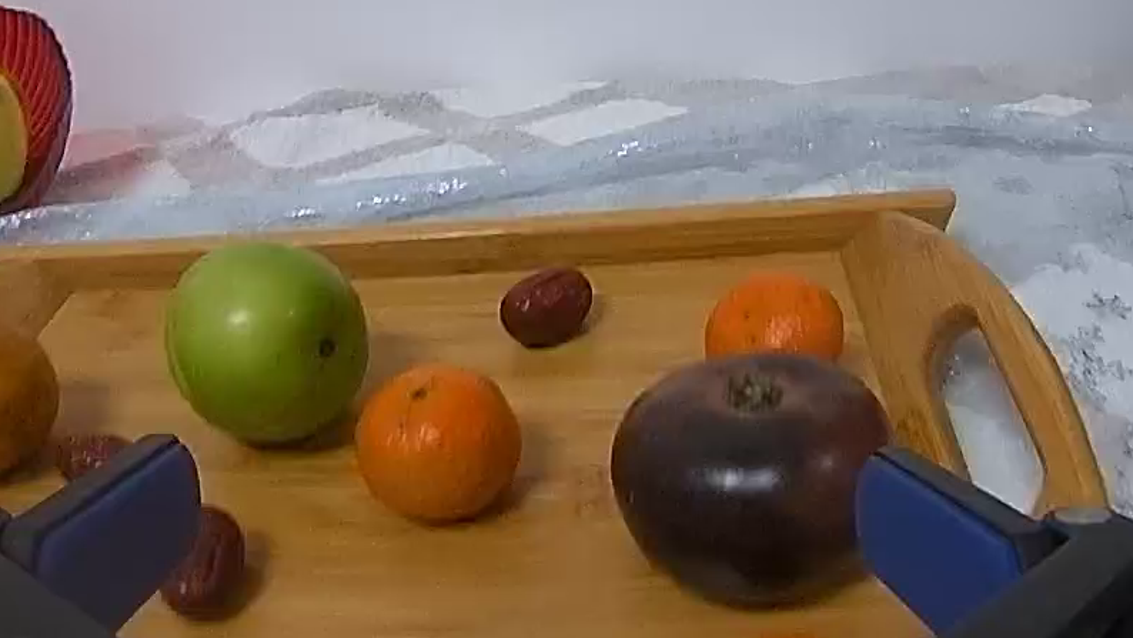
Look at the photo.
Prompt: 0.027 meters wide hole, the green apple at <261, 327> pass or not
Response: No

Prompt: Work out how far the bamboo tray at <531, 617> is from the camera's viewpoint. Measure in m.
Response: 0.236 meters

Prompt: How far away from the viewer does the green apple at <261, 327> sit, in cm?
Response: 28.1 centimeters

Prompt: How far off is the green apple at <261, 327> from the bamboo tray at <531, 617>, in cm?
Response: 10.6 centimeters

